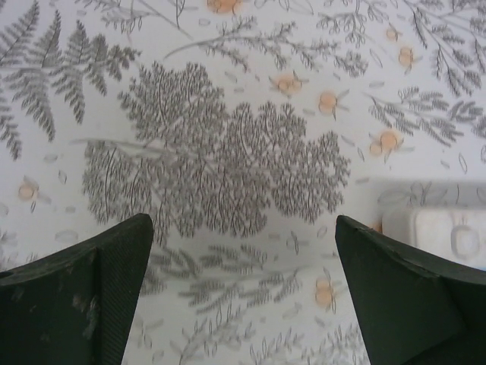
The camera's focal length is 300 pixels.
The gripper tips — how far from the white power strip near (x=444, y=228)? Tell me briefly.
Looks like 10.9 cm.
